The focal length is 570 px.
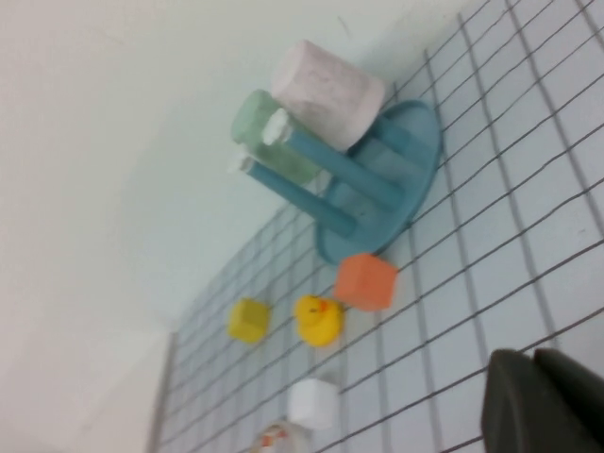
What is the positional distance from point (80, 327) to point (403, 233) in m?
0.626

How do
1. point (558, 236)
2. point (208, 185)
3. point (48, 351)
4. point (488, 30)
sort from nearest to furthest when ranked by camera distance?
1. point (558, 236)
2. point (488, 30)
3. point (208, 185)
4. point (48, 351)

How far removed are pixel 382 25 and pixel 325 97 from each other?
135 mm

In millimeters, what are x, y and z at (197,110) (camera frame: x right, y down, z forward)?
(-102, -130, 604)

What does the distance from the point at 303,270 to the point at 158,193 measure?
9.05 inches

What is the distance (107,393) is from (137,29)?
0.695 m

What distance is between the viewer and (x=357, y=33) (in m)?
0.534

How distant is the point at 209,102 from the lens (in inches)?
23.48

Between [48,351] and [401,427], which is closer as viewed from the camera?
[401,427]

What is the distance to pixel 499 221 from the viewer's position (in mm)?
359

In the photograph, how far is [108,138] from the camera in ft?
2.079

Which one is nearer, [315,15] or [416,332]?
[416,332]

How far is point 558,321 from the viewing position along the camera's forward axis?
0.294 metres

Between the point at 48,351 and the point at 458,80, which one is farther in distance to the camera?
the point at 48,351

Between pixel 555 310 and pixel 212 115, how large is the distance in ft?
1.363

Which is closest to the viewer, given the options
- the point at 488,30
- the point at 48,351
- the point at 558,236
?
the point at 558,236

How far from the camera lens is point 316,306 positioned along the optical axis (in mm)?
461

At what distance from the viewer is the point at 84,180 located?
67.7 centimetres

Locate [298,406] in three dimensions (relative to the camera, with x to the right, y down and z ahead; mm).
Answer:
(3, 128, 423)

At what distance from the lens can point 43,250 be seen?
766 mm

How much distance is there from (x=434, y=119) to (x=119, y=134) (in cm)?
34.8

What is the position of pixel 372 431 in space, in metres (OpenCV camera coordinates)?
(0.051, 0.131, 0.378)

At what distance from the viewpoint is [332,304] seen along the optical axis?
1.526 feet
